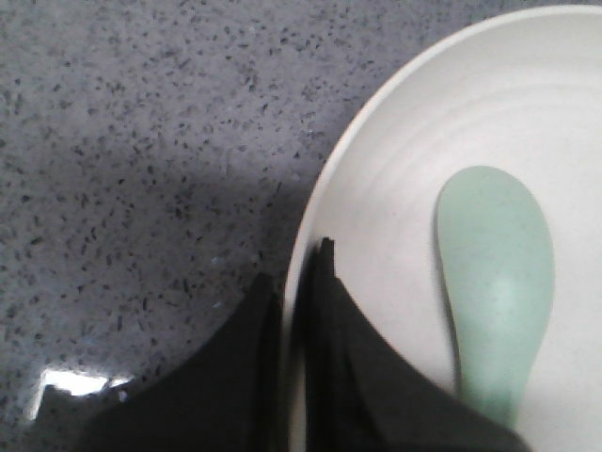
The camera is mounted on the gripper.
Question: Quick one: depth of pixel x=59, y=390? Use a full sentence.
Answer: The depth of pixel x=59, y=390 is 12.6 cm.

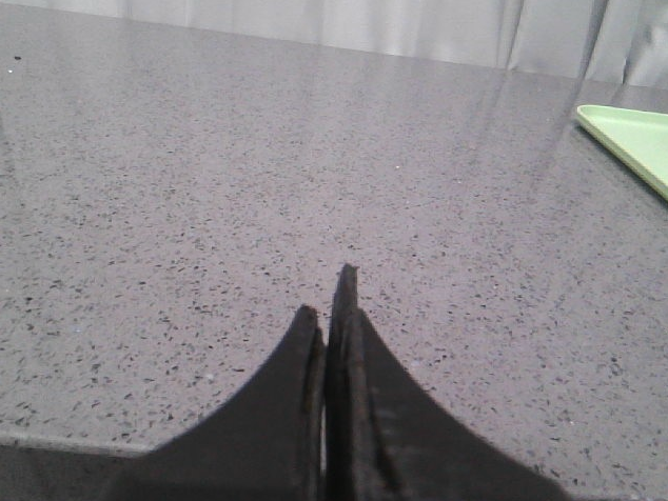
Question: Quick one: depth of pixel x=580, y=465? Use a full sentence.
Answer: The depth of pixel x=580, y=465 is 17.2 cm.

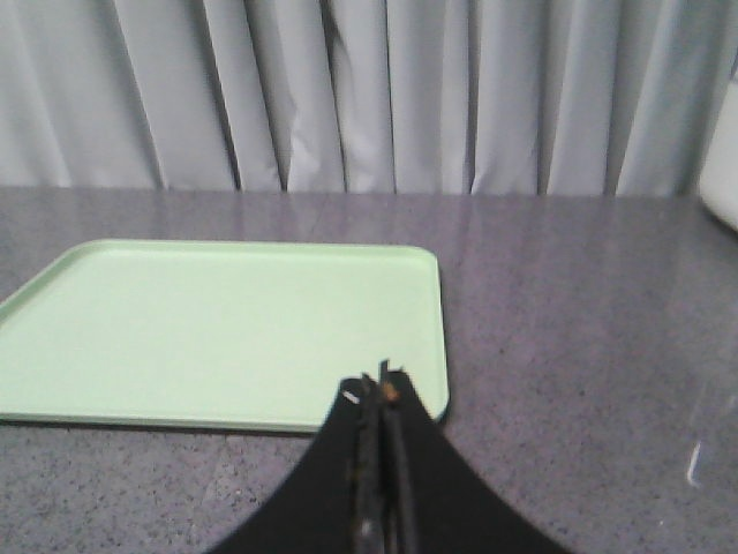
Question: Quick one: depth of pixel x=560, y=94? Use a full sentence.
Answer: The depth of pixel x=560, y=94 is 69.7 cm.

